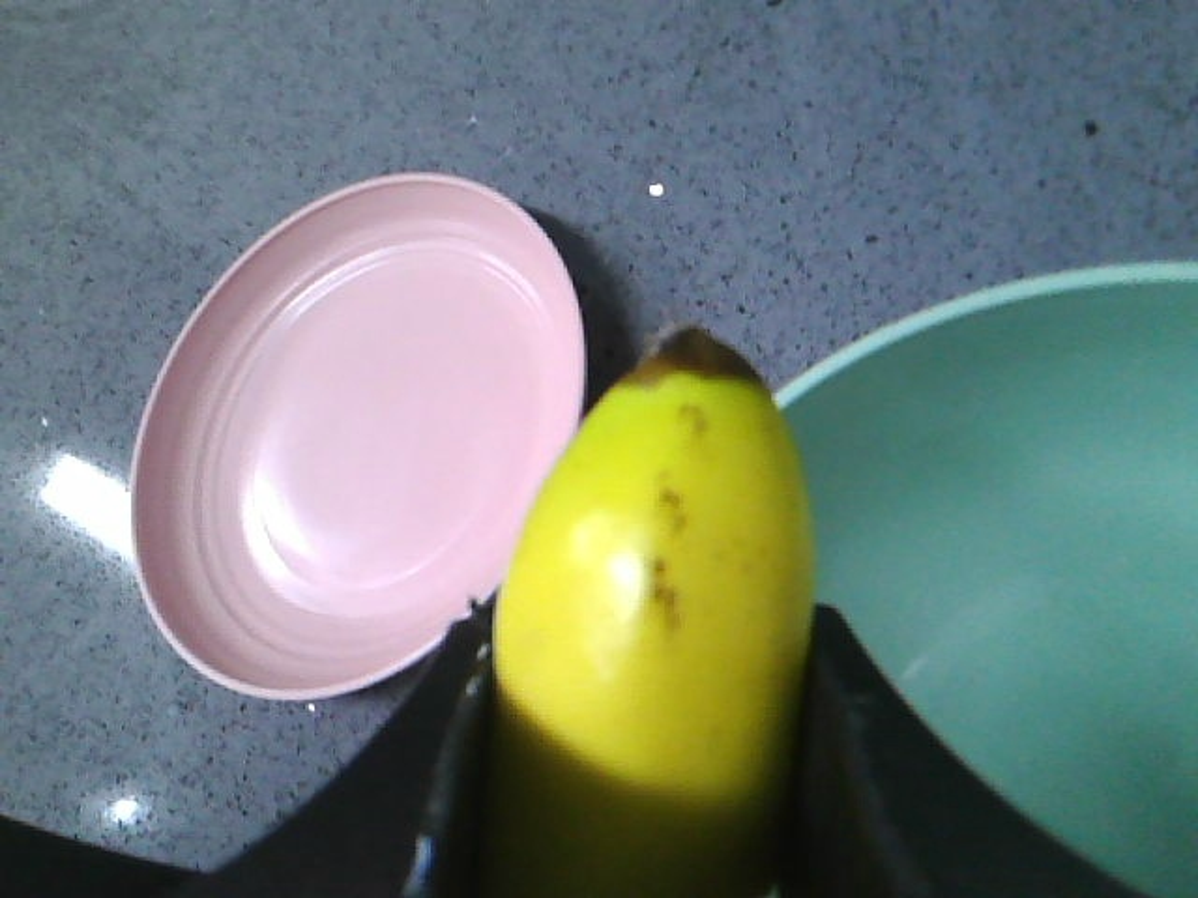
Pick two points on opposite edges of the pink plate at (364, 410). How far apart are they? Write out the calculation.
True span ≈ 19.7 cm
Edge pixels: (228, 686), (472, 185)
Span in pixels = sqrt((472 - 228)^2 + (686 - 185)^2) = 557 px
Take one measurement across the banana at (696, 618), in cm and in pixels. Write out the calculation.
True span ≈ 3.3 cm
Edge pixels: (496, 608), (810, 625)
Span in pixels = sqrt((810 - 496)^2 + (625 - 608)^2) = 314 px
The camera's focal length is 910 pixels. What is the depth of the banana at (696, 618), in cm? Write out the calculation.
Distance from the camera = focal length * true span / span in pixels = 910 * 3.3 / 314 = 9.6 cm
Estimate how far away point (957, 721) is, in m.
0.230
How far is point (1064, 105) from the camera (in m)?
0.294
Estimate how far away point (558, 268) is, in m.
0.317
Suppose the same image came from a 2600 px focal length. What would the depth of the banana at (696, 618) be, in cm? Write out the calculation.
Distance from the camera = focal length * true span / span in pixels = 2600 * 3.3 / 314 = 27.3 cm
